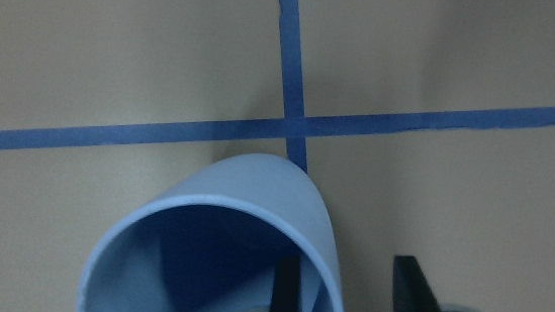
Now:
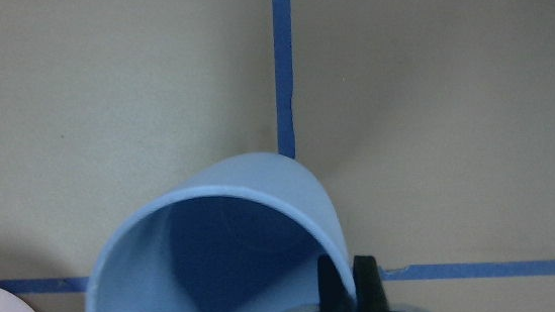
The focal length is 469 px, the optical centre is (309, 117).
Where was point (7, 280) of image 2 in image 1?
out of view
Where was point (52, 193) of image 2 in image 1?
out of view
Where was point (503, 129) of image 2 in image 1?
out of view
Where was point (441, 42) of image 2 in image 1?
out of view
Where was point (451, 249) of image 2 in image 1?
out of view
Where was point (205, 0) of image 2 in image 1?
out of view
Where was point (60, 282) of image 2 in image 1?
out of view
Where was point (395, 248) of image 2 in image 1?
out of view
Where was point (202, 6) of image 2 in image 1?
out of view
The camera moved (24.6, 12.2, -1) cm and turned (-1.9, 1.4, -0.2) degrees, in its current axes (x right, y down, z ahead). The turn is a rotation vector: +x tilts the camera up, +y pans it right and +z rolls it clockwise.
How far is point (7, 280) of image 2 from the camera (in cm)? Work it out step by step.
In image 1: out of view, so can't triangulate
Depth by eye ≈ 27.8 cm
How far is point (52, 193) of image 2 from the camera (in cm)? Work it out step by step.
In image 1: out of view, so can't triangulate
Depth by eye ≈ 27.0 cm
